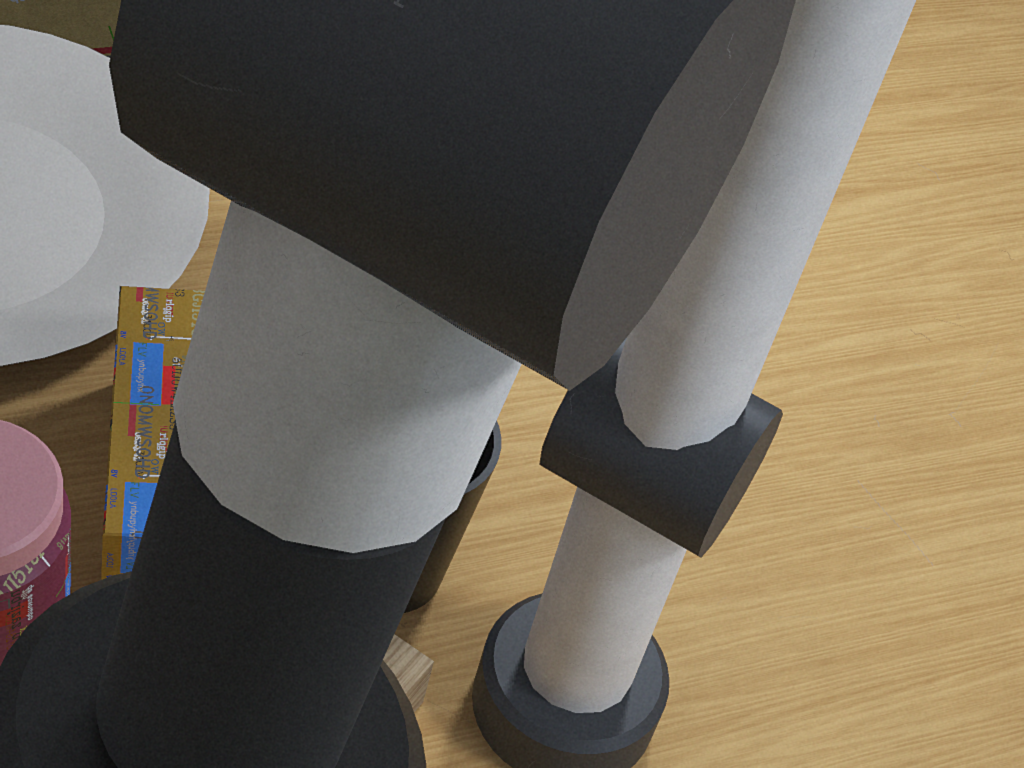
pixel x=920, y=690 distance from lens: 0.871 m
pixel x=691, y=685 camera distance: 0.852 m
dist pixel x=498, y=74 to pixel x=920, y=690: 0.697 m
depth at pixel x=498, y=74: 0.220 m
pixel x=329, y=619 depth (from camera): 0.295 m
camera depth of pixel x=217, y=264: 0.271 m
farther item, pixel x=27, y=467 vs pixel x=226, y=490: pixel x=27, y=467
